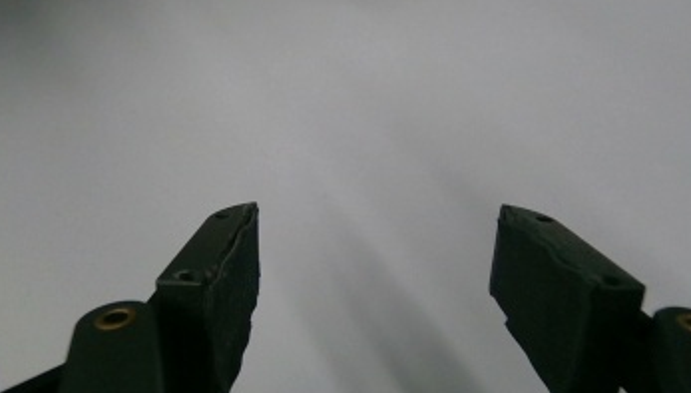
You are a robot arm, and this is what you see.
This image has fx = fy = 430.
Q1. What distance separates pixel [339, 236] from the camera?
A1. Roughly 18.6 centimeters from the viewpoint.

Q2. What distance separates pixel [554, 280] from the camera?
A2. Roughly 7.8 centimeters from the viewpoint.

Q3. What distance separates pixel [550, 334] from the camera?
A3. Roughly 7.9 centimeters from the viewpoint.

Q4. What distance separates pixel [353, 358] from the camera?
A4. Roughly 16.1 centimeters from the viewpoint.

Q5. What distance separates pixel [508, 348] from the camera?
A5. Roughly 15.6 centimeters from the viewpoint.

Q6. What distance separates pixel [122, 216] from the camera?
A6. Roughly 20.6 centimeters from the viewpoint.

